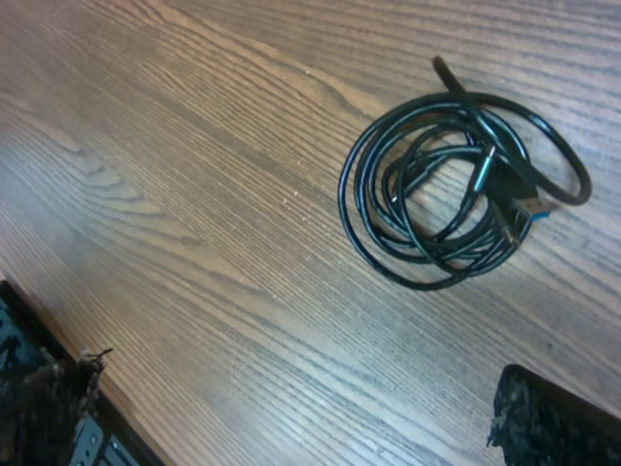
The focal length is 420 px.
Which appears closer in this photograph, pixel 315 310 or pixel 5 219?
pixel 315 310

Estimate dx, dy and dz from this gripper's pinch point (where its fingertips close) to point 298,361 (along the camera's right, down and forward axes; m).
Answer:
(-0.005, 0.062, 0.220)

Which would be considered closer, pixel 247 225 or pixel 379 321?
pixel 379 321

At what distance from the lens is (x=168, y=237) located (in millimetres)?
370

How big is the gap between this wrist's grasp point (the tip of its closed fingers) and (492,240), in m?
0.19

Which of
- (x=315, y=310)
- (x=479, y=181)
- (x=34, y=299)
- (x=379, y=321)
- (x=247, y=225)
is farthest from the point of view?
(x=34, y=299)

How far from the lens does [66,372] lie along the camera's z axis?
86 millimetres

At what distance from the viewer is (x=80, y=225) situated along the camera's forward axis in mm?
425

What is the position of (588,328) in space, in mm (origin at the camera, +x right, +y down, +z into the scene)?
(151, 52, 232)

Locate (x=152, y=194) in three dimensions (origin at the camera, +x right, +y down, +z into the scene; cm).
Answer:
(-14.5, -3.5, 37.7)

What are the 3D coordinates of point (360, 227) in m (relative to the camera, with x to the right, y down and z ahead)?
(0.034, -0.004, 0.289)

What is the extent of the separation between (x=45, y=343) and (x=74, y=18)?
0.35 meters

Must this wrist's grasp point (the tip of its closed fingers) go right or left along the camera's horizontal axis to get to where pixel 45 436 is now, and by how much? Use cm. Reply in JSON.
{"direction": "left", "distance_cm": 4.7}

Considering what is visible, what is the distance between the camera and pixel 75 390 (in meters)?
0.09

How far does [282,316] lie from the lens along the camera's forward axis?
1.048 feet

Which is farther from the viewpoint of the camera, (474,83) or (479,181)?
(474,83)

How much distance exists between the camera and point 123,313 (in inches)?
15.75

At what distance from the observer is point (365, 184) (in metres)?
0.26

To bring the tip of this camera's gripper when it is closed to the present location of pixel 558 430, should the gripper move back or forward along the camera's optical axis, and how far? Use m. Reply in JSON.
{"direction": "back", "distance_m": 0.019}

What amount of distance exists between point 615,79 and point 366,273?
0.572 ft

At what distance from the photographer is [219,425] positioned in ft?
1.15

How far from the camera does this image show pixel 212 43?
340mm

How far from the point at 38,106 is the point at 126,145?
15.5 cm

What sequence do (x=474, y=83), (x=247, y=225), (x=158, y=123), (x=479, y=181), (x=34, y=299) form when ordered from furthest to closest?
(x=34, y=299) > (x=158, y=123) > (x=247, y=225) > (x=474, y=83) > (x=479, y=181)

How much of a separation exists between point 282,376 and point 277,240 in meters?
0.10

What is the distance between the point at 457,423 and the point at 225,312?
0.19 meters
